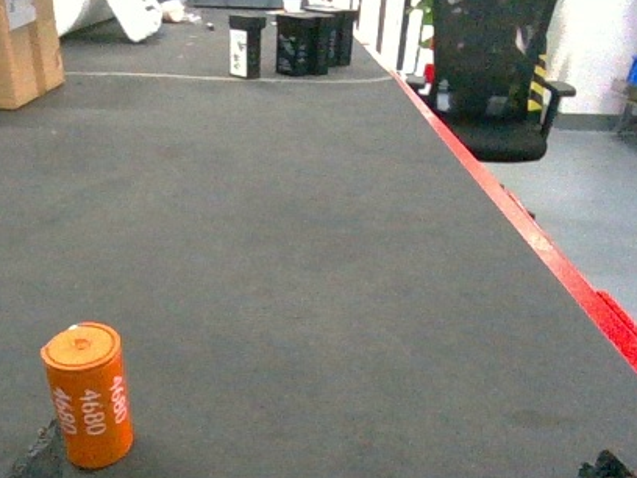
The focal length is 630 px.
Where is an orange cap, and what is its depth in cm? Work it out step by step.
Position in the image: (89, 395)
Edge pixels: (75, 325), (110, 465)
Apparent size = sqrt((110 - 75)^2 + (465 - 325)^2) = 144 px
Actual size: about 8.9 cm
Depth = focal length * actual size / apparent size = 630 * 8.9 / 144 = 38.9 cm
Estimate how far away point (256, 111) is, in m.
1.185
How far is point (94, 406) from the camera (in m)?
0.360
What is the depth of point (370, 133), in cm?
107.1
